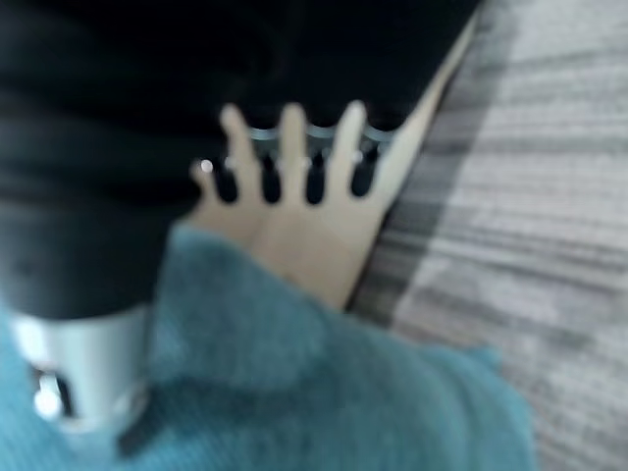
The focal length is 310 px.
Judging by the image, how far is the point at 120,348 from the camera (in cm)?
6.7

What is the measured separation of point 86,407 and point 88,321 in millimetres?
22

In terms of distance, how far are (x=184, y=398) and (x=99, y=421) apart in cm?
2.9

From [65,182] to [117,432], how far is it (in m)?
0.069

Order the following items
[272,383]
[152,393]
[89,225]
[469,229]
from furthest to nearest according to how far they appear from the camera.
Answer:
[469,229], [272,383], [152,393], [89,225]

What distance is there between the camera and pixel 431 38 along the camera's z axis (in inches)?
2.63

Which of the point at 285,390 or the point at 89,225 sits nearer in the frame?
the point at 89,225

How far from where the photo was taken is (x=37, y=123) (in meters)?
0.046

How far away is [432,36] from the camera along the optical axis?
0.067 meters

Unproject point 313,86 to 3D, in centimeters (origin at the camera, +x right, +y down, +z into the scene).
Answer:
(0.3, -4.0, 7.6)

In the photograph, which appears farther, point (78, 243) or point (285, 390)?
point (285, 390)

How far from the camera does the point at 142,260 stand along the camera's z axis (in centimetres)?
6.3

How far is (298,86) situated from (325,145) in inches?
2.54

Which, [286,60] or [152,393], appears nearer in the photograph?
[286,60]

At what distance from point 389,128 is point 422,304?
314 mm

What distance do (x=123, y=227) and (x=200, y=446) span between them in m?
0.076

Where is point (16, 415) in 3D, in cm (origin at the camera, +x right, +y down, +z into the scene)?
(-8.1, 4.7, 8.8)

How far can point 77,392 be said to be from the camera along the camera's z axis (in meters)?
0.066

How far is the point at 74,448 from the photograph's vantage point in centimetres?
8.3

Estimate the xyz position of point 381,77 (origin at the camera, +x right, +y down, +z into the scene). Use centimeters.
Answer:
(2.0, -4.1, 7.4)

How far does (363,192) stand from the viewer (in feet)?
0.552

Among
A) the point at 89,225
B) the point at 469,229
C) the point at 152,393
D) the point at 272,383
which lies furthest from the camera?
the point at 469,229

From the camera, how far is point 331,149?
0.143 metres
